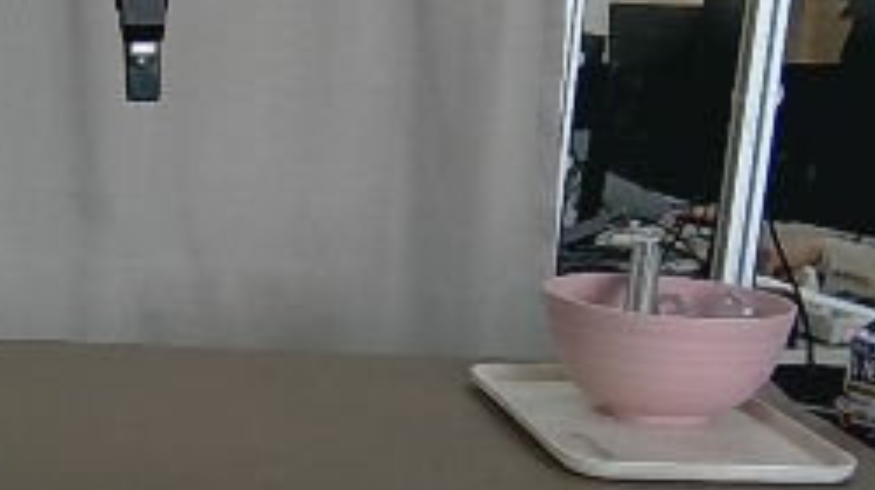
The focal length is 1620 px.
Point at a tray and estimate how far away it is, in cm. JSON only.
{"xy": [754, 446], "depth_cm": 121.1}
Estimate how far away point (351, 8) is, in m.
1.990
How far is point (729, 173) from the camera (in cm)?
146.0
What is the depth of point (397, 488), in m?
1.068
